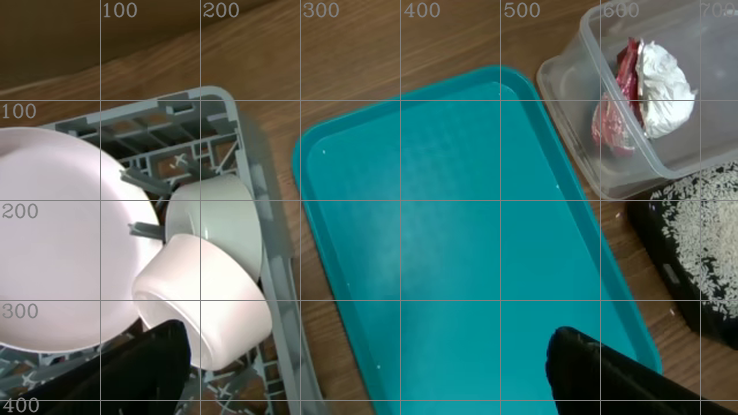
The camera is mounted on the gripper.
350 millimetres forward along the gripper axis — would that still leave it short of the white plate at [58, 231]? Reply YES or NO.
NO
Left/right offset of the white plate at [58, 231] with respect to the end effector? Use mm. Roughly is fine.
Left 272 millimetres
